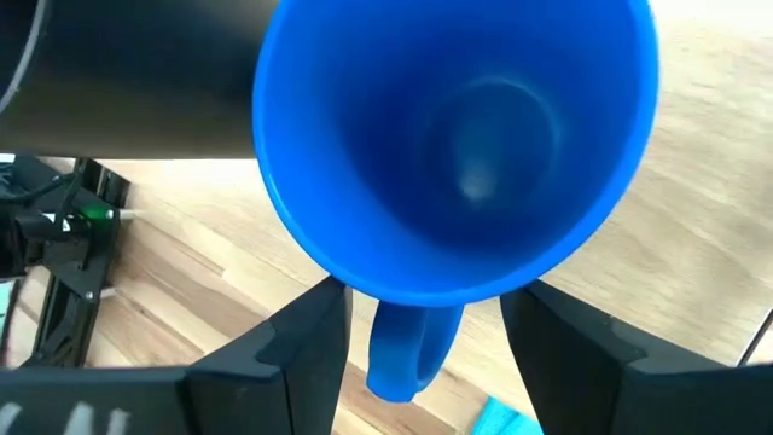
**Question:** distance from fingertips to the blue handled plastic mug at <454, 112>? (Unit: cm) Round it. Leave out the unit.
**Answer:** 8

